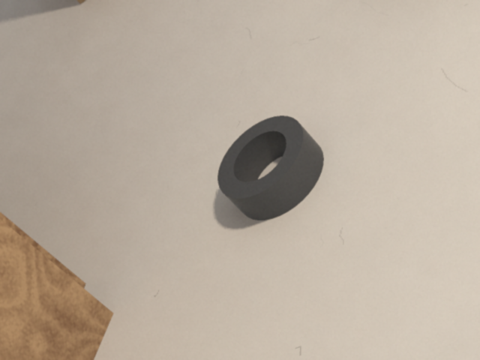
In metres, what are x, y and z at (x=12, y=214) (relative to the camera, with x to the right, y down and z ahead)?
(-0.143, 0.021, 0.745)

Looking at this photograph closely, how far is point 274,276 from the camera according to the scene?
1.836 ft

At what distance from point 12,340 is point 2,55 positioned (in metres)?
0.386

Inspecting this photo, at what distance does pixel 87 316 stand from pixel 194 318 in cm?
6.2

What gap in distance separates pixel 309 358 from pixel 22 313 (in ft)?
0.485

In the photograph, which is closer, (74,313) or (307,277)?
(307,277)

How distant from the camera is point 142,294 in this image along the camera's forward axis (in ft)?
2.010

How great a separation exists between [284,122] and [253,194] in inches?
1.76

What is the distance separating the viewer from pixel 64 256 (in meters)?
0.679

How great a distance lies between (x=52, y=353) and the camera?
0.583m

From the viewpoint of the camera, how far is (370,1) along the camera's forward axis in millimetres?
653

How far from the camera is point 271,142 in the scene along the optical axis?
60.7 cm

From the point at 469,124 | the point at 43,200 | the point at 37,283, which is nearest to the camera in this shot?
the point at 469,124

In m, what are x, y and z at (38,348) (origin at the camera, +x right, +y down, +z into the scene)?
(-0.098, 0.082, 0.577)

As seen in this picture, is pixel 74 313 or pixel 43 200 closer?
pixel 74 313

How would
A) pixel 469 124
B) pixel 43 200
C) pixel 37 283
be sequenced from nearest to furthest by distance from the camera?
pixel 469 124, pixel 37 283, pixel 43 200

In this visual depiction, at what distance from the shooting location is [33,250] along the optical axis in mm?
582

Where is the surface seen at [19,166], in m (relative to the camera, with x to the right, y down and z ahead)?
(-0.144, -0.009, 0.777)

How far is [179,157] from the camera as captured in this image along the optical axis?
67.1cm

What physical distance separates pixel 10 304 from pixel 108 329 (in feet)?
0.209

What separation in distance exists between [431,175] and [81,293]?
0.189 m

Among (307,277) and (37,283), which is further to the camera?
(37,283)

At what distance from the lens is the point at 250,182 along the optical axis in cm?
58.3
